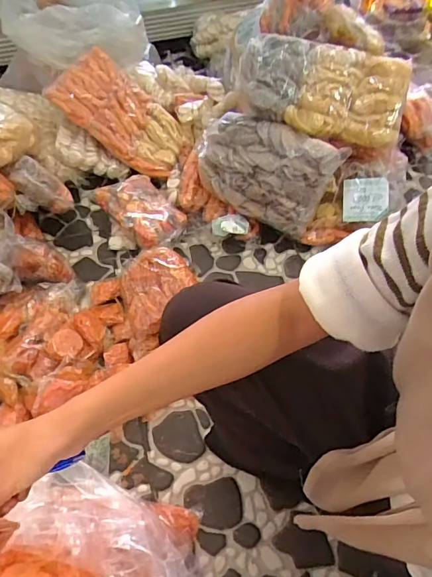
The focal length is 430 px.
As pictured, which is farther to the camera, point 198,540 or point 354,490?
point 198,540

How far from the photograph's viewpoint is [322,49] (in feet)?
2.570

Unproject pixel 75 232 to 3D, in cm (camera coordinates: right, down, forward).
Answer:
(-32.0, -12.8, 98.1)

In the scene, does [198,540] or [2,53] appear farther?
[2,53]

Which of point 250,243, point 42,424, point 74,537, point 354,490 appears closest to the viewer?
point 42,424

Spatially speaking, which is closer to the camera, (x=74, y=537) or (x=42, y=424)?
(x=42, y=424)

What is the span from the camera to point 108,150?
0.985 m

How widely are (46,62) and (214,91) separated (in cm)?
38.2

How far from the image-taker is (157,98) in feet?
3.355

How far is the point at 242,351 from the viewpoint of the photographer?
365 millimetres

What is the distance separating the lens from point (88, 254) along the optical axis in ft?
3.100

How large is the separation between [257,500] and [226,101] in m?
0.788

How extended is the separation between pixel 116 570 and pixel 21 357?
1.236 feet

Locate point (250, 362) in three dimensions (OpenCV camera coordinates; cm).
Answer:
(3.0, 6.4, 37.6)

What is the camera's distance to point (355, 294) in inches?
12.16

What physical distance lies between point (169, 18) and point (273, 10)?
423 millimetres

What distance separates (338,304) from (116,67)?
3.055 feet

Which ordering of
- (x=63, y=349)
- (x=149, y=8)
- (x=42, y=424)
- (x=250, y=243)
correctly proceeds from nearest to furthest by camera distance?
(x=42, y=424), (x=63, y=349), (x=250, y=243), (x=149, y=8)

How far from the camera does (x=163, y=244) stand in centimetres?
85.1

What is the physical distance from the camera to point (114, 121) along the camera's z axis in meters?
0.973

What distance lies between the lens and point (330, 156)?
30.96 inches

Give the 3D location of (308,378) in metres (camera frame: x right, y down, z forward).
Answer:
(0.093, 0.091, 0.434)

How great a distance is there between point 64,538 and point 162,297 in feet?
1.299
